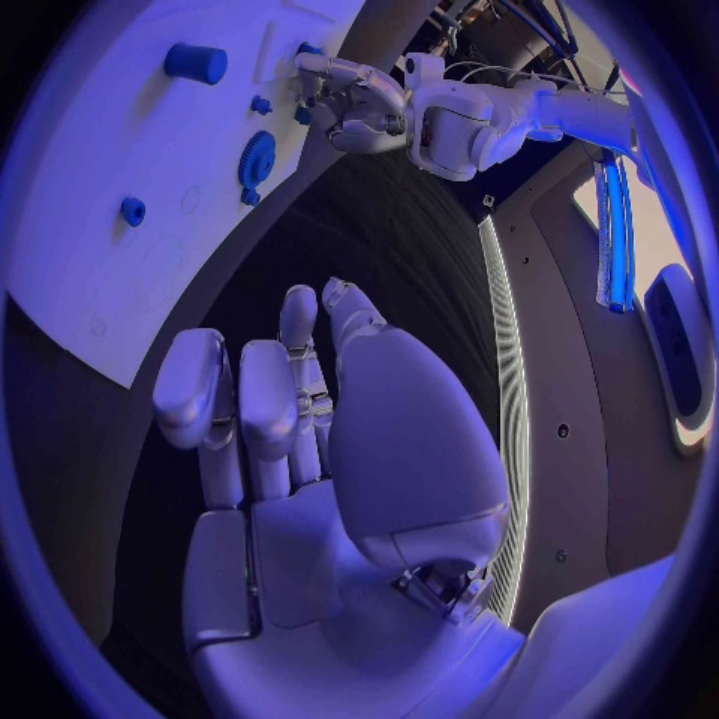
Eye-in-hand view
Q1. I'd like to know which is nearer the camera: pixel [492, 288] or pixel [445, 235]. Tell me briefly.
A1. The nearer to the camera, of pixel [492, 288] and pixel [445, 235], is pixel [445, 235].

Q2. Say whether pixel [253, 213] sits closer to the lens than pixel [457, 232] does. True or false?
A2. True.

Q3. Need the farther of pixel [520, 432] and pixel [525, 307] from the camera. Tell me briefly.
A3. Comparing pixel [525, 307] and pixel [520, 432], the more distant object is pixel [525, 307].

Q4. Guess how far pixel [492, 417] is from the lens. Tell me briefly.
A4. The depth of pixel [492, 417] is 3.9 ft.

